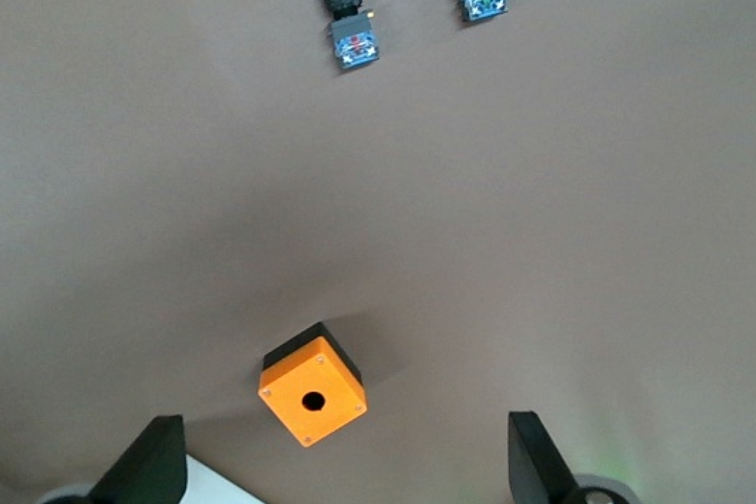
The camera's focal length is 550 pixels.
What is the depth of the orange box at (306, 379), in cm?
52.8
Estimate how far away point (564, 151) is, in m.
0.529
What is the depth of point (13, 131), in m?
0.464
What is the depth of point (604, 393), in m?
0.622
